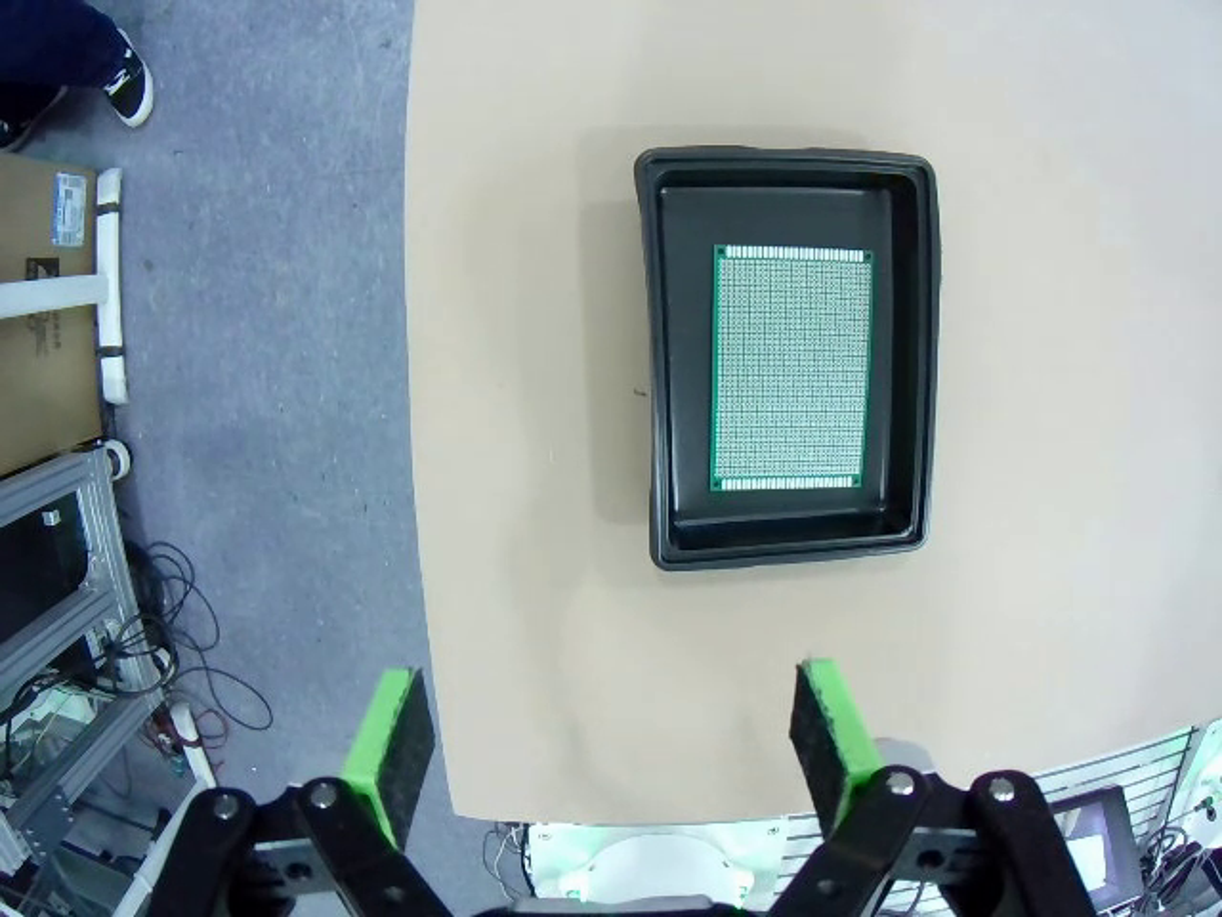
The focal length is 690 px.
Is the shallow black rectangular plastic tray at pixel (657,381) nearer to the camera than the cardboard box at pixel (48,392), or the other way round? The shallow black rectangular plastic tray
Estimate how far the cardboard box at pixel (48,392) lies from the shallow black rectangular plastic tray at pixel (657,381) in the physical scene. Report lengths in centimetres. 133.8cm
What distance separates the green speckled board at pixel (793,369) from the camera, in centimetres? 32.4cm
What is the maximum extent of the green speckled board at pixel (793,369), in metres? 0.119m
